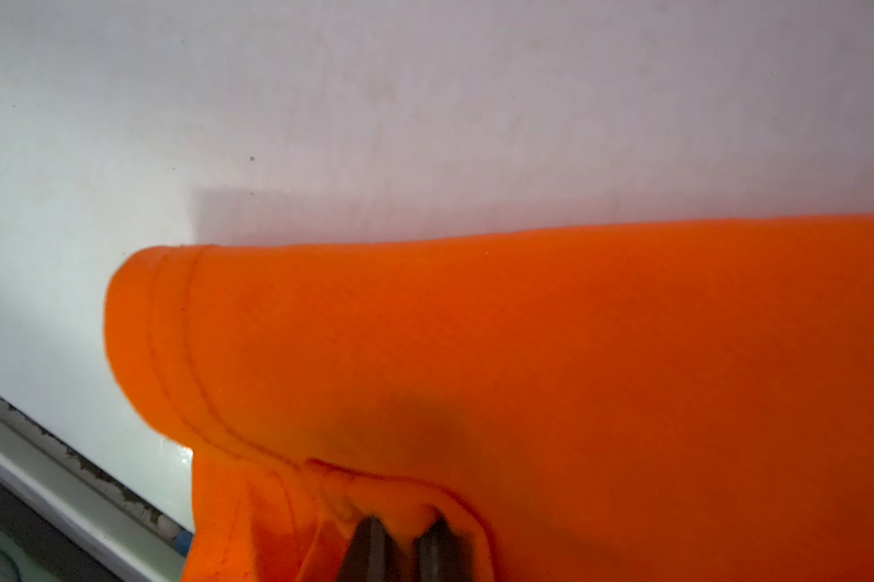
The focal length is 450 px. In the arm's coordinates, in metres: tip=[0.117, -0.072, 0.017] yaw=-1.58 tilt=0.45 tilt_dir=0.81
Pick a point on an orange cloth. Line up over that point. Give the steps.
Orange cloth: at (722, 430)
Going straight down, the gripper lands at: (409, 545)
Offset right in the picture: about 0.052 m
Offset up in the picture: about 0.035 m
Picture right, in the arm's axes = (cos(yaw), sin(yaw)) = (cos(-1.58), sin(-1.58)) = (-0.009, -1.000)
Picture up, in the arm's axes = (-sin(yaw), cos(yaw)) = (1.000, -0.009)
Move = offset right * picture right + offset up * picture up = 0.052 * (-0.009, -1.000) + 0.035 * (1.000, -0.009) = (0.035, -0.052) m
New position = tip + move = (0.117, -0.072) + (0.035, -0.052) = (0.152, -0.124) m
Length of the move = sqrt(0.035^2 + (-0.052)^2) = 0.063 m
Already lined up (within 0.02 m)? 0.063 >= 0.02, so no
